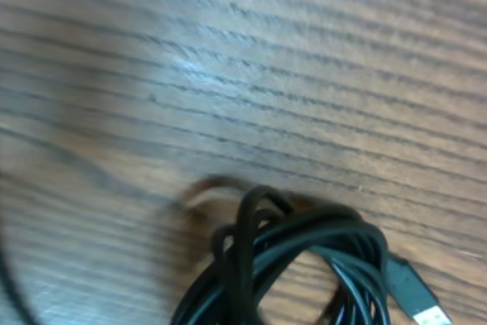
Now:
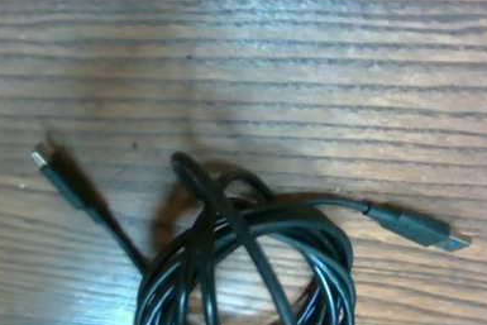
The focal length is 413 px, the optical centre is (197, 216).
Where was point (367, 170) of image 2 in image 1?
[391, 170]
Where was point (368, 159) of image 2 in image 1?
[394, 159]
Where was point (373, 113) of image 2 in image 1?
[406, 108]
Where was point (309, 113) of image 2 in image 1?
[345, 96]
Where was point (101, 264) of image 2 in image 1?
[79, 245]
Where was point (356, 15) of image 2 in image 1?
[404, 1]
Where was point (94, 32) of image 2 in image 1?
out of view
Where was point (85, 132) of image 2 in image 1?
[93, 69]
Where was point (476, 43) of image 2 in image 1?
out of view
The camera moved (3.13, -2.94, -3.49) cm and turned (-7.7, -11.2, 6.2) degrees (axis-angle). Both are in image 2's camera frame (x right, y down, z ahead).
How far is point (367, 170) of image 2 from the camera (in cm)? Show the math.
Same point in image 1: (391, 170)
Lens distortion: small
Corrected for the turn = (391, 170) rotated by (7.7, 11.2, -6.2) degrees = (498, 74)
Disparity in x = 498 − 367 = 131 px
Pixels from centre = 498 − 197 = 301 px
Depth = (focal length × move right − pixels from centre × move ahead) / disparity = (413 × 3.13 − 301 × (-3.49)) / 131 = (1292.69 − (-1050.49)) / 131 = 2343.18 / 131 = 17.9 cm
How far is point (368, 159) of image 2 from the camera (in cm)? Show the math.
Same point in image 1: (394, 159)
Lens distortion: small
Corrected for the turn = (394, 159) rotated by (7.7, 11.2, -6.2) degrees = (502, 60)
Disparity in x = 502 − 368 = 134 px
Pixels from centre = 502 − 197 = 305 px
Depth = (focal length × move right − pixels from centre × move ahead) / disparity = (413 × 3.13 − 305 × (-3.49)) / 134 = (1292.69 − (-1064.45)) / 134 = 2357.14 / 134 = 17.6 cm
